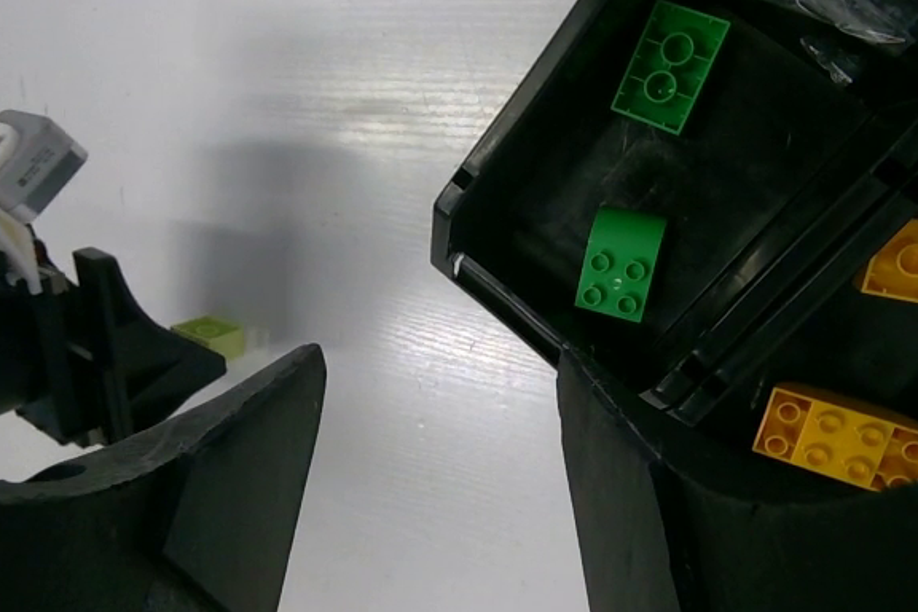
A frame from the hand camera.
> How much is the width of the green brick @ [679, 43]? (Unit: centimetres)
3.0 centimetres
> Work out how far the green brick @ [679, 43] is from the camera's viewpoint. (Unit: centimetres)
25.6 centimetres
